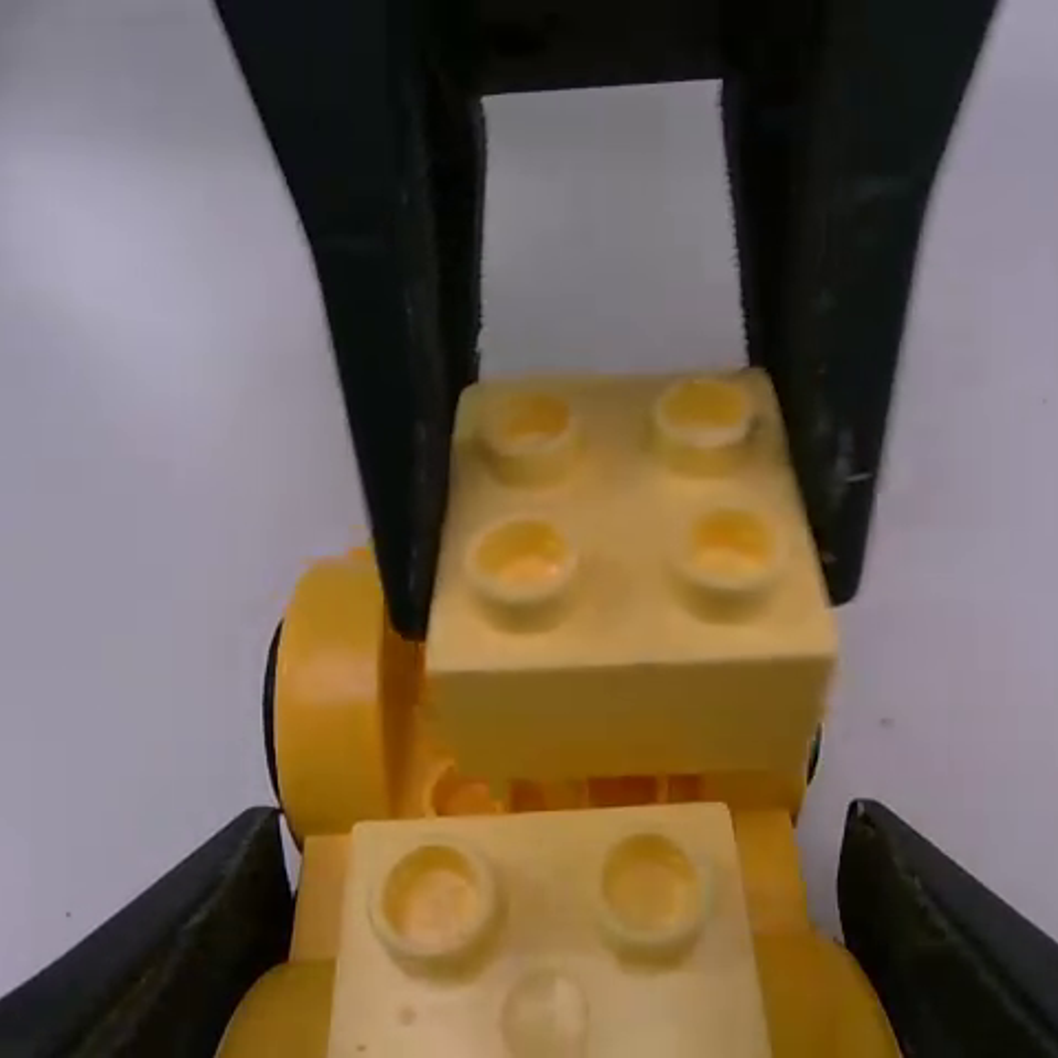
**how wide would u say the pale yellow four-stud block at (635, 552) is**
Approximately 3.3 centimetres.

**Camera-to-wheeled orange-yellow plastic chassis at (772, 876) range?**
It's roughly 8.3 centimetres from the lens.

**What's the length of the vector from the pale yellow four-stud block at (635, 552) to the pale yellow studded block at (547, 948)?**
It's about 3.2 centimetres.

